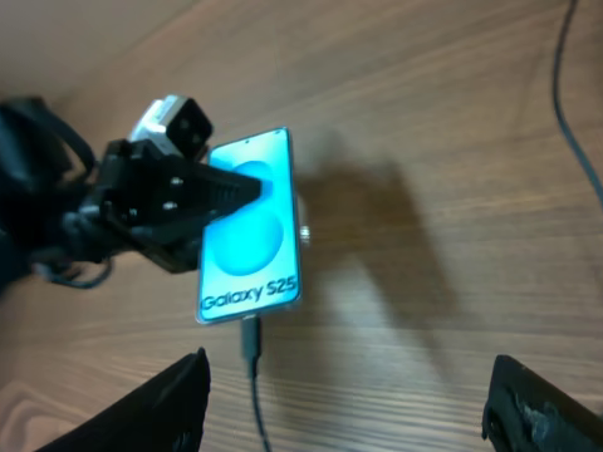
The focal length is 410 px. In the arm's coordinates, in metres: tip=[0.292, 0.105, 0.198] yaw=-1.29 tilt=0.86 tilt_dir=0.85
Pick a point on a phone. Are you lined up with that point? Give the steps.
Phone: pixel (250, 284)
Where the gripper would land, going straight down: (519, 350)
Offset right in the image ≈ -0.132 m
Offset up in the image ≈ 0.038 m
Image right, in the arm's axes = (cos(yaw), sin(yaw)) = (cos(-1.29), sin(-1.29)) = (0.277, -0.961)
Image up, in the arm's axes = (-sin(yaw), cos(yaw)) = (0.961, 0.277)
Move = offset right × image right + offset up × image up = -0.132 × (0.277, -0.961) + 0.038 × (0.961, 0.277) = (0.000, 0.137) m
New position = tip + move = (0.292, 0.105) + (0.000, 0.137) = (0.292, 0.242) m
Distance to move = √(0.000² + 0.137²) = 0.137 m
Lined up (within 0.02 m)? 0.137 ≥ 0.02, so no
